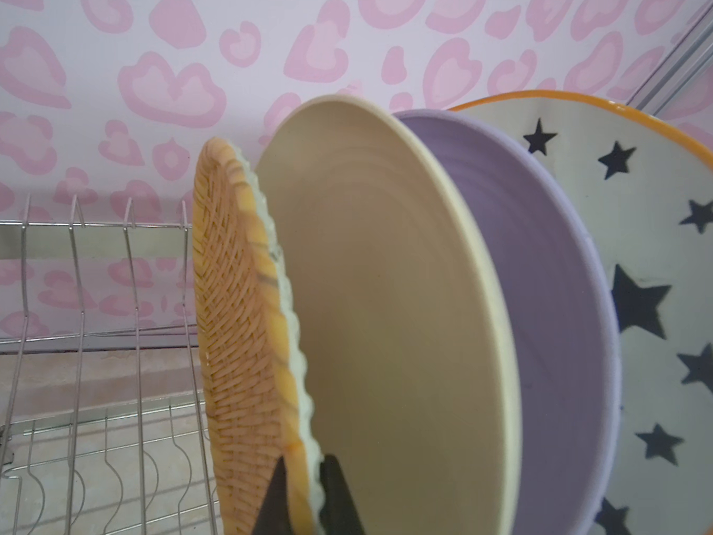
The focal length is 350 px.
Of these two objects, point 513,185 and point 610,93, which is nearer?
point 513,185

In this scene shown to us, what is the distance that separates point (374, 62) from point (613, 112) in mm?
299

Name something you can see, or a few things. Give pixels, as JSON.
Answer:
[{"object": "wicker plate", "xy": [240, 314]}, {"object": "lilac plate", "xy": [561, 314]}, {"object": "cream plate", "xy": [387, 314]}]

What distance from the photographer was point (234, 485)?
6.51 inches

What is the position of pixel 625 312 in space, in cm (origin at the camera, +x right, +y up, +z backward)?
(10.1, -1.6, -15.2)

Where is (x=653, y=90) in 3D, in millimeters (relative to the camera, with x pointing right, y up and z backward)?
(388, 219, -540)

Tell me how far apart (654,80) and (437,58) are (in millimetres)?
321

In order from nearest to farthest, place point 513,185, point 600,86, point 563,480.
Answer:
point 563,480 → point 513,185 → point 600,86

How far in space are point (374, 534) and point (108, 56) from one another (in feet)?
1.302

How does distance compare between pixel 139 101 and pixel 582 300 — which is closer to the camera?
pixel 582 300

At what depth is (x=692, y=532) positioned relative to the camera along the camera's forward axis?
123mm

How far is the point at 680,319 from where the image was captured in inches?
5.43

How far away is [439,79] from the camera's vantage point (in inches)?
17.29

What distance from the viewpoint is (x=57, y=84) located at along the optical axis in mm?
295

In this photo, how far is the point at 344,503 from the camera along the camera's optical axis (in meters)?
0.074

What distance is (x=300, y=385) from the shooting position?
0.255 ft

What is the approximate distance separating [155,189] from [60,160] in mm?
96

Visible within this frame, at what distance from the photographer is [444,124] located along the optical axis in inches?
5.60
